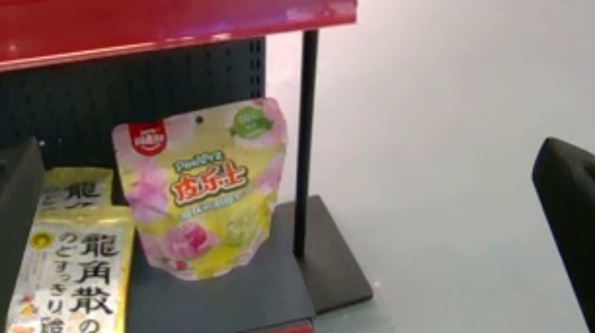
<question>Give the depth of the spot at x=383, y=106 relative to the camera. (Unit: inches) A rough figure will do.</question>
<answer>From the viewpoint of this photo, the spot at x=383, y=106 is 69 inches away.</answer>
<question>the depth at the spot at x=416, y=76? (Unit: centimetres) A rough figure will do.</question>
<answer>The spot at x=416, y=76 is at a depth of 184 centimetres.</answer>
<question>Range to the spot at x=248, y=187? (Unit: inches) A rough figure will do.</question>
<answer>The range from the camera to the spot at x=248, y=187 is 27 inches.</answer>
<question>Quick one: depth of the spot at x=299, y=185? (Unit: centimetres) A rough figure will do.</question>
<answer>The depth of the spot at x=299, y=185 is 118 centimetres.</answer>
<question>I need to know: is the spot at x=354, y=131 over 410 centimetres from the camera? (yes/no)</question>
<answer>No</answer>
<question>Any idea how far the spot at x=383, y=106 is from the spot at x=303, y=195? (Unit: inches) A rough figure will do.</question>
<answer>The estimated distance from the spot at x=303, y=195 to the spot at x=383, y=106 is 25 inches.</answer>
